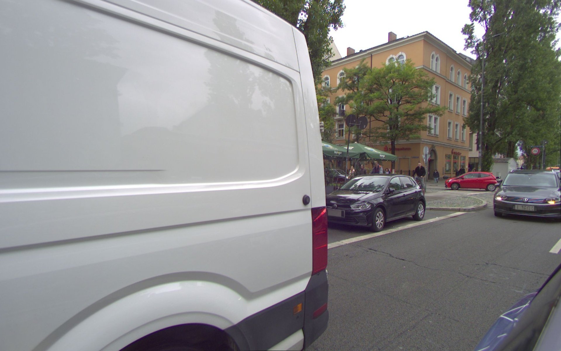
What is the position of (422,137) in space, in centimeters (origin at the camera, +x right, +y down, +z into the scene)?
(1697, -385, 3386)

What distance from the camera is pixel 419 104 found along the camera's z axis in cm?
3438

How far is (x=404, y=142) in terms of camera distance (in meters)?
35.7

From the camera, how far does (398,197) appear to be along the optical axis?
7.91m

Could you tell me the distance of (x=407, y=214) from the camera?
841 centimetres

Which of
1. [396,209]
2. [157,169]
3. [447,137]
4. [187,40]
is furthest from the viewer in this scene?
[447,137]

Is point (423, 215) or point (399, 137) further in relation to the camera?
point (399, 137)

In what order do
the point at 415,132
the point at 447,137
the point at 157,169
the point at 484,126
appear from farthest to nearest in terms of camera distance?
1. the point at 447,137
2. the point at 415,132
3. the point at 484,126
4. the point at 157,169

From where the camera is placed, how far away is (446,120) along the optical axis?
127 ft

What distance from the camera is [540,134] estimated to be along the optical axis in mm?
33050

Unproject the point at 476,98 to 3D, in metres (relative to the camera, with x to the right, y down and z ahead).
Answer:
(20.92, -7.40, 30.32)

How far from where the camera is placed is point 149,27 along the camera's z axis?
112 cm

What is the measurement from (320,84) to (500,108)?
116ft

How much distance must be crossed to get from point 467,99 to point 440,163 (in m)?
13.6

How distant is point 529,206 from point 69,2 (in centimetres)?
1194

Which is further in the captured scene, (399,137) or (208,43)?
(399,137)

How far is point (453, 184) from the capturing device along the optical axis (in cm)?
2298

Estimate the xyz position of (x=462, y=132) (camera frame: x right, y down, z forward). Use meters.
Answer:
(27.39, -5.59, 42.76)

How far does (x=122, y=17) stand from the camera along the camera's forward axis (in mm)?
1092

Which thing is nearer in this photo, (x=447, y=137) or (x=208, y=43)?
(x=208, y=43)

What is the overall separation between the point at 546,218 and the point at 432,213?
324 centimetres

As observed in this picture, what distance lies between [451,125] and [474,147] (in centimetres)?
1777

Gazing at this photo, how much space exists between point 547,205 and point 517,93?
2818 cm
